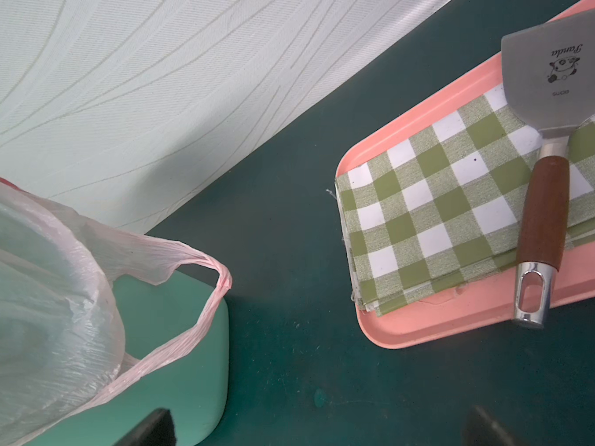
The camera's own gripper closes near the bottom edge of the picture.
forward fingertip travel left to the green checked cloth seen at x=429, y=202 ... 20.1 centimeters
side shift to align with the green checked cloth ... 10.2 centimeters right
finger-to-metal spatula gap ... 30.2 centimeters
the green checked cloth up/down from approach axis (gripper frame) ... 0.8 centimeters up
